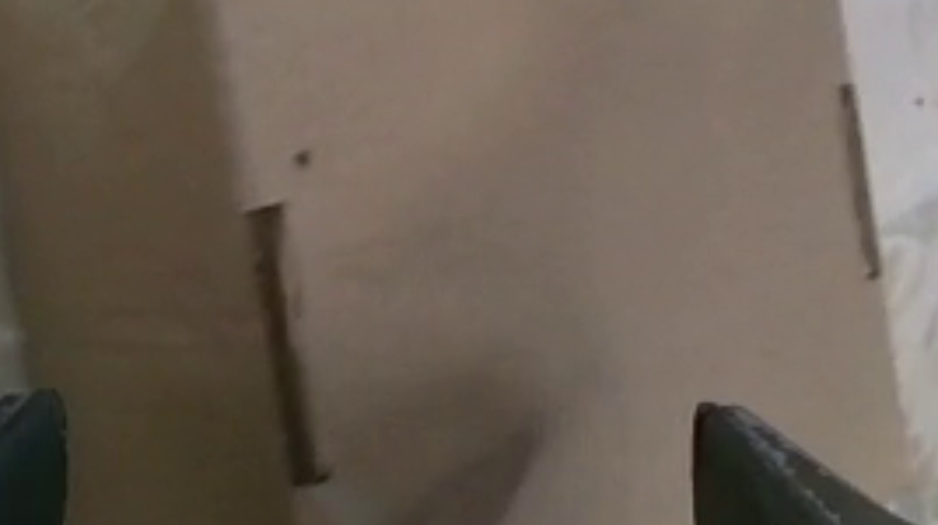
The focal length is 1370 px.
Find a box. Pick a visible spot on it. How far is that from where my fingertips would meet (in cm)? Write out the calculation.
Where the fingertips would meet: pixel (373, 429), depth: about 14.8 cm
Box: pixel (421, 176), depth: about 15.5 cm
Ahead = object depth - fingertip depth = 15.5 - 14.8 = 0.7 cm
Right of the fingertips: about 0.5 cm
Down from the fingertips: about -2.7 cm
Distance = sqrt(ahead^2 + right^2 + down^2) = sqrt(0.7^2 + 0.5^2 + (-2.7)^2) = 2.8 cm
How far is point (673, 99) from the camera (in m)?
0.18
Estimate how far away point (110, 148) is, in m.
0.16
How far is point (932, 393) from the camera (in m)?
0.33
